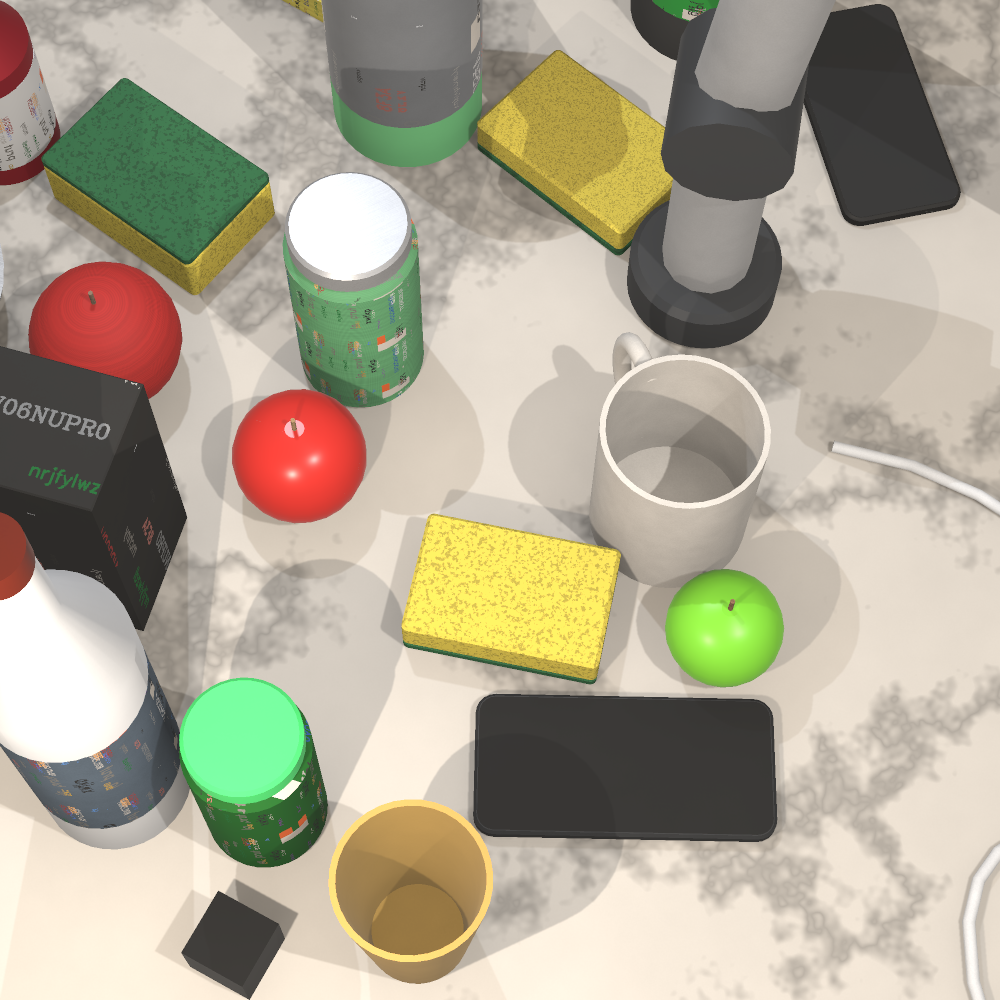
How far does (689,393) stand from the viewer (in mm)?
1049

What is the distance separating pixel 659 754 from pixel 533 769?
6.5cm

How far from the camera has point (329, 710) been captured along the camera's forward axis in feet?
3.441

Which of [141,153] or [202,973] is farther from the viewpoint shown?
[141,153]

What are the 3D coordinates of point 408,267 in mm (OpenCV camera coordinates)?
(-46, -116, 1016)

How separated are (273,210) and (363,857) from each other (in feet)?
1.327

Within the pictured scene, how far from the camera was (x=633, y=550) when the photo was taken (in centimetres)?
104.7

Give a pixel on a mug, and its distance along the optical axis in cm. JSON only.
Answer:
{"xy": [675, 457], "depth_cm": 110.5}

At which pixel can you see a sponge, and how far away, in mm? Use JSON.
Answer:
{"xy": [159, 185], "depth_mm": 1130}

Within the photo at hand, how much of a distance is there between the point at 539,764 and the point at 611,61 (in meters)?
0.441

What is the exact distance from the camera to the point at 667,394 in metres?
1.050

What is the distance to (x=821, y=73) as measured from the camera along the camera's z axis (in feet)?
3.951

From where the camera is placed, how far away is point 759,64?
0.922 m

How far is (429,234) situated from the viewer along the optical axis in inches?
45.91

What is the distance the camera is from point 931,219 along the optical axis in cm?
117.3

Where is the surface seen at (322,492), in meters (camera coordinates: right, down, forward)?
(-0.092, -0.004, 1.046)

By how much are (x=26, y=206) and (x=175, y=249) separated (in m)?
0.116

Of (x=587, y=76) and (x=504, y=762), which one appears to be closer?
(x=504, y=762)

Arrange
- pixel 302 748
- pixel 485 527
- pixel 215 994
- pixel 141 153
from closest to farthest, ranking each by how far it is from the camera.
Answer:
pixel 302 748 → pixel 215 994 → pixel 485 527 → pixel 141 153
